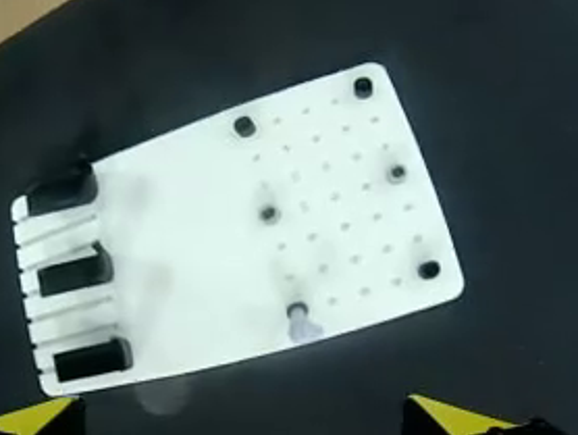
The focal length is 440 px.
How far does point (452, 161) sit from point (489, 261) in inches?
2.59

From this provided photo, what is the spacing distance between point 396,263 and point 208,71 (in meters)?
0.185

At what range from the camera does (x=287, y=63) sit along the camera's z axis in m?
0.293

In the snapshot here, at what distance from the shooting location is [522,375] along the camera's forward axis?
23.2 centimetres

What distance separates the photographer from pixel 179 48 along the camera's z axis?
0.311 m

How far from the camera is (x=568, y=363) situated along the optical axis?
0.748 ft

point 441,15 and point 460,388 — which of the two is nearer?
point 460,388

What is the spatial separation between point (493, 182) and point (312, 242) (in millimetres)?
121

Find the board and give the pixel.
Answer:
(329, 213)

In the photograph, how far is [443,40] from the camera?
27.9cm

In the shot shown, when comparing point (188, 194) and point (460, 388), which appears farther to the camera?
point (188, 194)

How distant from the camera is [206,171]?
0.280 metres

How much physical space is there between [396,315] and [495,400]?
86 mm

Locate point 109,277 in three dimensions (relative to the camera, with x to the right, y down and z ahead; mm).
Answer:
(-116, 38, 265)

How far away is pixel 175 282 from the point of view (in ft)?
0.885

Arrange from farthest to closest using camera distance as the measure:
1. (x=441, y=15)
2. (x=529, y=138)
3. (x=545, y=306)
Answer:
(x=441, y=15) → (x=529, y=138) → (x=545, y=306)

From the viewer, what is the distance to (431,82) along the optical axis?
0.274 metres

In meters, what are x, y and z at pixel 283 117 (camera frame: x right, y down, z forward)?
(-0.003, -0.064, 0.279)
